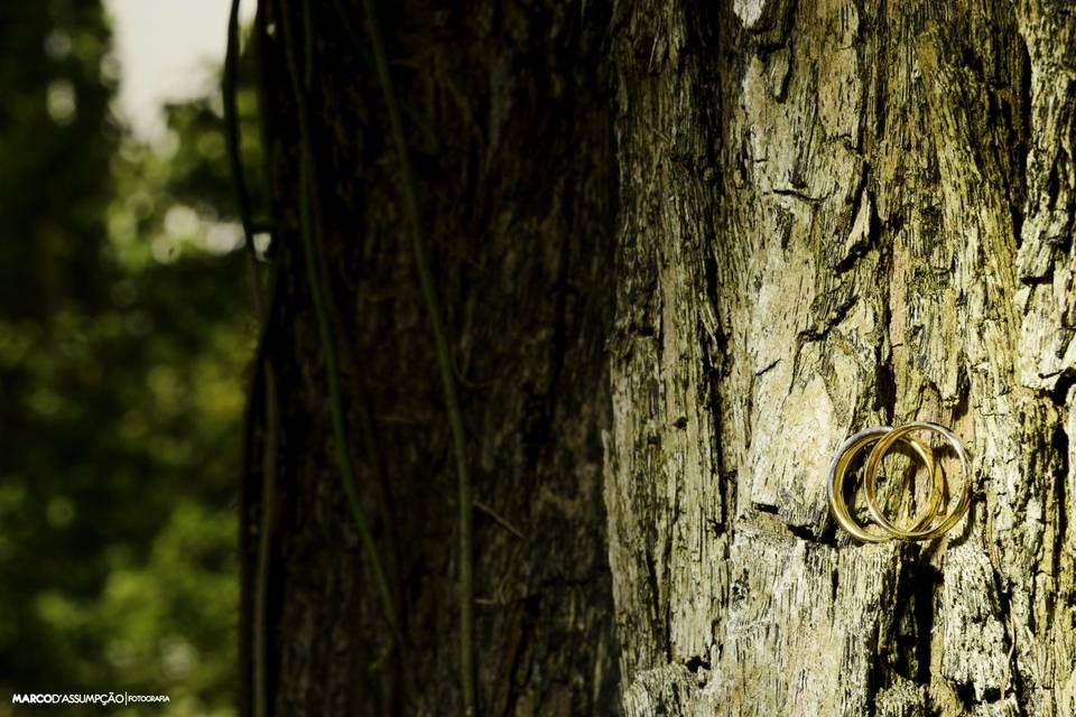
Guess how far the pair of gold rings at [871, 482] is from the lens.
0.289 meters
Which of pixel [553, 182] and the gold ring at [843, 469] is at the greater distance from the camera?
pixel [553, 182]
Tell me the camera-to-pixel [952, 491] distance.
0.290 meters
